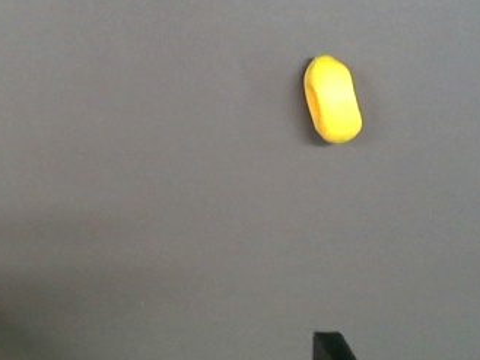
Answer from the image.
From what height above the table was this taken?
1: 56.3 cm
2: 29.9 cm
1
